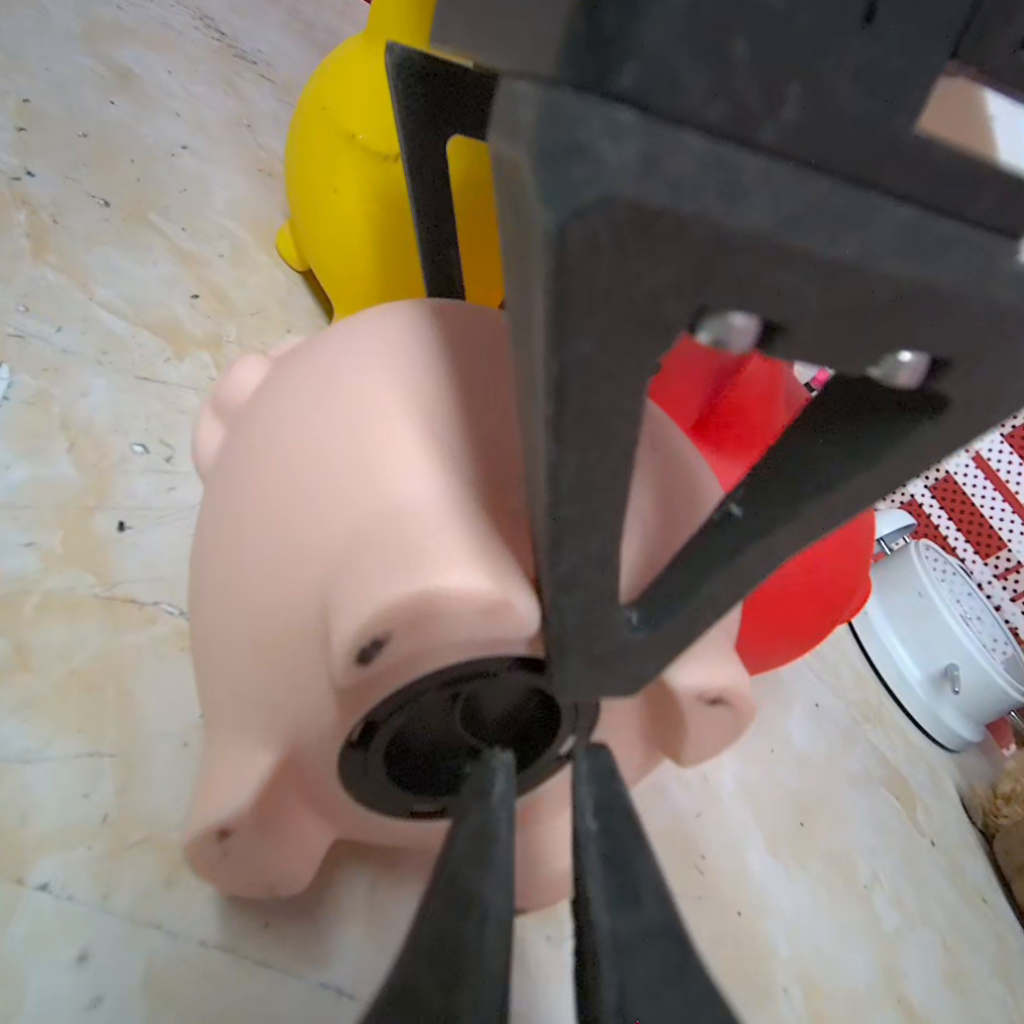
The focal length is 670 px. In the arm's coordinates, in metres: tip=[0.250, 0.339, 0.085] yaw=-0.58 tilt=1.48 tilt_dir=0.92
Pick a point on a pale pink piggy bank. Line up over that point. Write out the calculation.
Pale pink piggy bank: at (366, 617)
Spot straight below the gripper: (303, 970)
Offset right in the picture ≈ -0.035 m (measured in the arm's xy plane; from this camera angle, the point appears right of the landing spot)
Offset up in the picture ≈ 0.008 m
Picture right, in the arm's axes = (cos(yaw), sin(yaw)) = (cos(-0.58), sin(-0.58)) = (0.836, -0.548)
Picture up, in the arm's axes = (-sin(yaw), cos(yaw)) = (0.548, 0.836)
Move = offset right × picture right + offset up × picture up = -0.035 × (0.836, -0.548) + 0.008 × (0.548, 0.836) = (-0.025, 0.026) m
New position = tip + move = (0.250, 0.339) + (-0.025, 0.026) = (0.225, 0.365) m
Distance to move = √((-0.025)² + 0.026²) = 0.036 m
Lined up before moving (within 0.02 m)? 0.036 ≥ 0.02, so no
